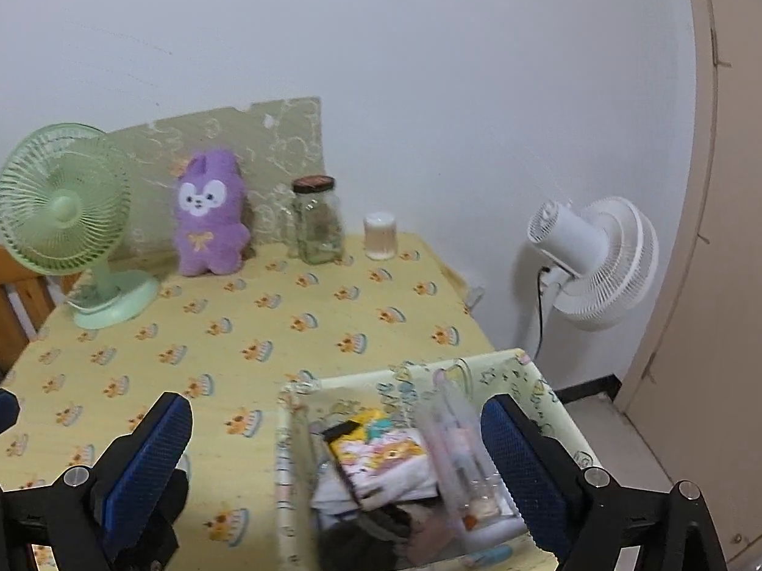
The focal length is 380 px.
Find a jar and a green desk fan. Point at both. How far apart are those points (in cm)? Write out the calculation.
Jar: pixel (319, 237), depth ≈ 63.2 cm
Green desk fan: pixel (62, 195), depth ≈ 38.0 cm
Offset across the image ≈ 32.7 cm
Depth offset = 63.2 − 38.0 = 25.2 cm
Total distance = √(offset across the image² + depth offset²) = √(32.7² + 25.2²) = 41.3 cm
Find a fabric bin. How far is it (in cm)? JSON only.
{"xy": [313, 404], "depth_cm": 27.1}
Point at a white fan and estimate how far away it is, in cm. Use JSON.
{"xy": [604, 251], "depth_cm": 59.4}
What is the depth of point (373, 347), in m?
0.449
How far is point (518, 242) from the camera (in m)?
0.801
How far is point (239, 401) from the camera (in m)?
0.388
